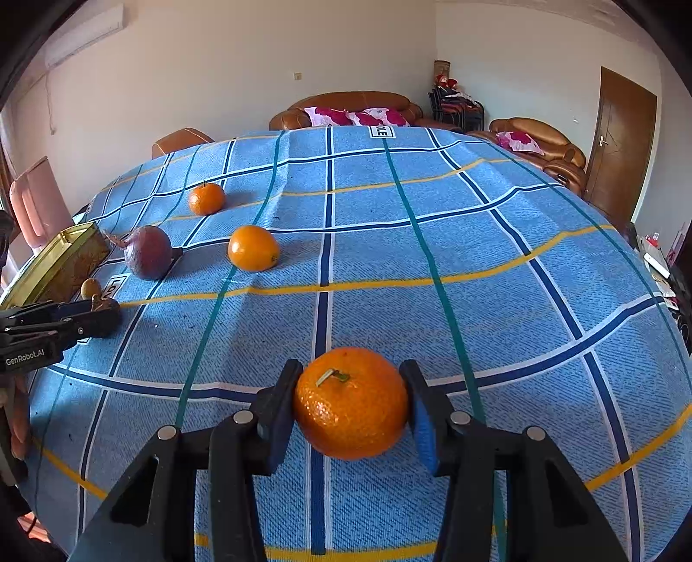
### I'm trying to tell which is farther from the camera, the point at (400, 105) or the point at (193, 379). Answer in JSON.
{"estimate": "point at (400, 105)"}

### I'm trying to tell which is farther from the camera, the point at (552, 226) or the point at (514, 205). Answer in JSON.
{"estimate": "point at (514, 205)"}

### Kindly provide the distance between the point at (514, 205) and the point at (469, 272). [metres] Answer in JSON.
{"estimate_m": 0.092}

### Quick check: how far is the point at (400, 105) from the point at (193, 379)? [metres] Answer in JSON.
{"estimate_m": 3.595}

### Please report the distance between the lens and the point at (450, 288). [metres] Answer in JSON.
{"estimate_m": 0.174}

